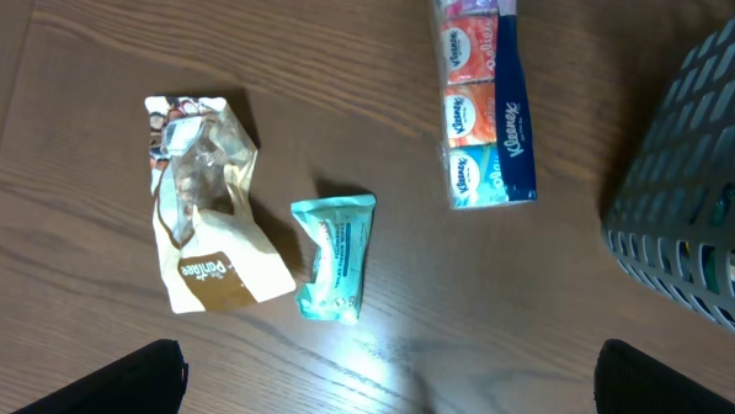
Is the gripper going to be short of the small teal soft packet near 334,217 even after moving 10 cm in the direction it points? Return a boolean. true
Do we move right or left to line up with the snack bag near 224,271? left
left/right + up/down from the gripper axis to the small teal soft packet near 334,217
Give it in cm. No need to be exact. left by 4, down by 9
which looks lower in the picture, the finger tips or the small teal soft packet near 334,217 the finger tips
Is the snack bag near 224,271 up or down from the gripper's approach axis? down
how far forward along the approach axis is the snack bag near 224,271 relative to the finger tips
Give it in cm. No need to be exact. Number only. 25
